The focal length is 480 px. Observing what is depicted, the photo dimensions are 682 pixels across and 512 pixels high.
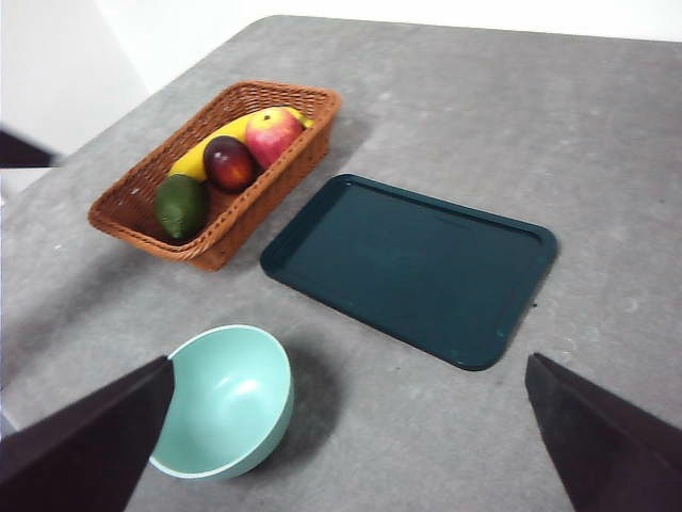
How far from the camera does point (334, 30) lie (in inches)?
33.99

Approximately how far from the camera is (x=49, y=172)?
758 mm

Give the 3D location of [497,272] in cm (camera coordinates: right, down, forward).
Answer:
(13.3, 1.6, 43.5)

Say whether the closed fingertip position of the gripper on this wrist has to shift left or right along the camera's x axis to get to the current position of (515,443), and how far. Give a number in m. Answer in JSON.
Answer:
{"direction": "right", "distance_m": 0.116}

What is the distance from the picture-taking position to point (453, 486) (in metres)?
0.331

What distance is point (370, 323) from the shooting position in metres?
0.430

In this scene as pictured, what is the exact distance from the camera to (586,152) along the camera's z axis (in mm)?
516

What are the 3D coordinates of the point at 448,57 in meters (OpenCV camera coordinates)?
(0.145, -0.292, 0.712)

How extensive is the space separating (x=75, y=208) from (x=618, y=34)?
77.7 centimetres

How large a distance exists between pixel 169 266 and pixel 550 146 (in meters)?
0.447

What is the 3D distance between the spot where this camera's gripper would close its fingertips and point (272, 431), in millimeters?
243

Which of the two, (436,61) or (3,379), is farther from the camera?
(436,61)

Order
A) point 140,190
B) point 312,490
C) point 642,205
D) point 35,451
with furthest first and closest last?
point 140,190 > point 642,205 > point 312,490 > point 35,451

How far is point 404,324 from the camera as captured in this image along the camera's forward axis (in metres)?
0.421

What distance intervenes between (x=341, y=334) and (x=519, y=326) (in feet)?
0.501

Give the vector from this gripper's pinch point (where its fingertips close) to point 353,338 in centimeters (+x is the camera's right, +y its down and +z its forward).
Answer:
(0.2, 4.6, 30.6)

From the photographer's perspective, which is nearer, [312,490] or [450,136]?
[312,490]

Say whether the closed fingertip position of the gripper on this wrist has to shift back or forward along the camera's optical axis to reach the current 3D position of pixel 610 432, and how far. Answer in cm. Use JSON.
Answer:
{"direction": "back", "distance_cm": 3.5}

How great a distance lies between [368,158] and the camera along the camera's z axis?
59.6 cm

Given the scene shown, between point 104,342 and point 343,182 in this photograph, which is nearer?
point 104,342

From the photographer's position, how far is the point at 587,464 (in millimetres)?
96

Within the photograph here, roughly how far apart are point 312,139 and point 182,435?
1.098 ft

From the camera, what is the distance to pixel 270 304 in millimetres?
477

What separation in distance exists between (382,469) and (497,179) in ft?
1.054

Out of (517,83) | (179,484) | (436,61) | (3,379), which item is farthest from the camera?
(436,61)

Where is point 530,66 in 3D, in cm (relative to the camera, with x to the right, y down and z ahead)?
(24.1, -25.1, 64.5)

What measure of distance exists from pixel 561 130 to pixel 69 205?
652 mm
